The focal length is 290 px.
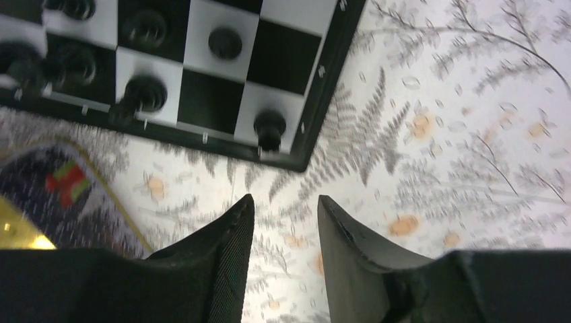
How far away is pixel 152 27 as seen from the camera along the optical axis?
0.134 meters

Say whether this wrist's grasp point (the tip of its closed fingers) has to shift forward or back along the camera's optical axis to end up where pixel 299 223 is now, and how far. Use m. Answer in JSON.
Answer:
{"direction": "forward", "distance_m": 0.067}

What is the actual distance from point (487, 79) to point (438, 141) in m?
0.045

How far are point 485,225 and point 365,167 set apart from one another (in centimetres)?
11.6

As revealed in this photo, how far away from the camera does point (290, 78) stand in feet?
0.493

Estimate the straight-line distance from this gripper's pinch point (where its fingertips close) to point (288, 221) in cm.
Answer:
7.0

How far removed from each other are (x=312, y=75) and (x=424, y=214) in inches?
5.53

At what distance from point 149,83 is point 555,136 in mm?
252

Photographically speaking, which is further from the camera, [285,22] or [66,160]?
[66,160]

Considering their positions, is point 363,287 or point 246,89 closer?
point 363,287

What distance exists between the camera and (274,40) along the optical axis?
0.463ft

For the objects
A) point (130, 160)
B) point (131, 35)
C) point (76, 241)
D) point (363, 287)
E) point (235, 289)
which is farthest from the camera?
point (130, 160)

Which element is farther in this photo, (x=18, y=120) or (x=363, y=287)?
(x=18, y=120)

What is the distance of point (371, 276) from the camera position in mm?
55

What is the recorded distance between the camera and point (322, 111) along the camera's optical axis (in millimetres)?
160

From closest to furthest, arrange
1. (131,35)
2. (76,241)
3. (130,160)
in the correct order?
(131,35)
(76,241)
(130,160)

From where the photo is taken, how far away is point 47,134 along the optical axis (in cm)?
17.7

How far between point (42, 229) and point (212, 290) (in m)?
0.130

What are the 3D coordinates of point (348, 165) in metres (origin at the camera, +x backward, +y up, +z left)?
(-0.195, 0.000, -0.040)

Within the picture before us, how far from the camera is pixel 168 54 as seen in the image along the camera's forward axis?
0.466 feet

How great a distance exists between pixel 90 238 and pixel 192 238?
4.77 inches

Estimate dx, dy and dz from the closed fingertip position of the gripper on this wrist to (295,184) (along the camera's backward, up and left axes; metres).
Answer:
(-0.051, 0.005, -0.006)

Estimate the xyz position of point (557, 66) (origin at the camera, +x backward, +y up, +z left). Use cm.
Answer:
(-16.9, 5.8, -15.8)

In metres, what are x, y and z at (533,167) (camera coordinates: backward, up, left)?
(-0.202, -0.002, -0.172)

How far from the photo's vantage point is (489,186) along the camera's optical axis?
20.8 centimetres

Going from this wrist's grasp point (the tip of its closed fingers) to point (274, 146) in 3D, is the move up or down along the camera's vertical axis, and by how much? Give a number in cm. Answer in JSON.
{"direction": "up", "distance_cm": 2.8}

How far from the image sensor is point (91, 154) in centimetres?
18.4
